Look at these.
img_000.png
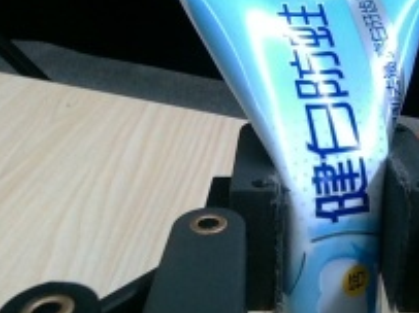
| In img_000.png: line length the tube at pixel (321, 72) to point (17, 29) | 156.3 cm |
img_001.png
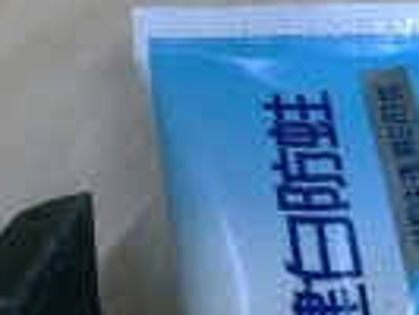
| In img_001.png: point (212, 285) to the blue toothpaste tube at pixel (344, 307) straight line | 1.7 cm |
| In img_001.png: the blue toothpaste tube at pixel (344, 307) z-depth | 8.5 cm |
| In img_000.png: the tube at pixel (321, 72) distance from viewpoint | 8.5 cm |
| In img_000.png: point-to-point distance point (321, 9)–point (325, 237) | 4.6 cm |
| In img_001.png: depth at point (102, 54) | 12.3 cm |
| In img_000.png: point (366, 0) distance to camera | 8.8 cm |
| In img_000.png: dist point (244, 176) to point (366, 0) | 4.5 cm |
